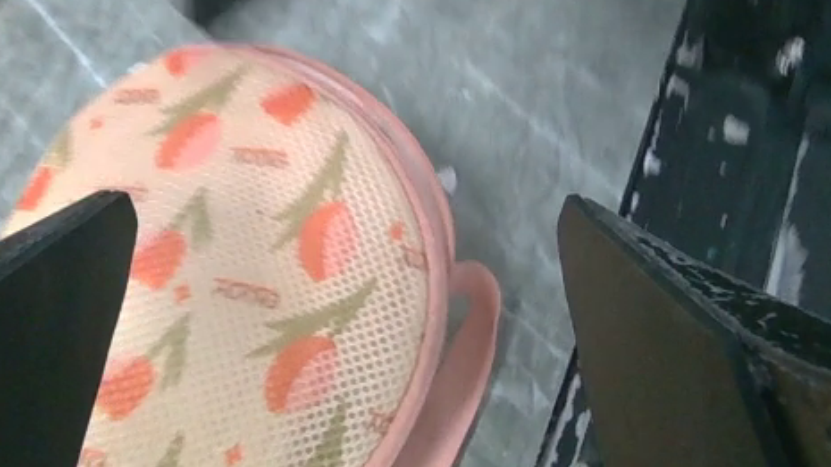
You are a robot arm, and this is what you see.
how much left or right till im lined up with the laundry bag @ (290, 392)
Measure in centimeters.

left by 2.2

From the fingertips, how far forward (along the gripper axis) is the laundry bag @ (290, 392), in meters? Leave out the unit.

0.012

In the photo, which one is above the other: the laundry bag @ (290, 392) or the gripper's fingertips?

the gripper's fingertips

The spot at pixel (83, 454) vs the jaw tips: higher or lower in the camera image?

lower

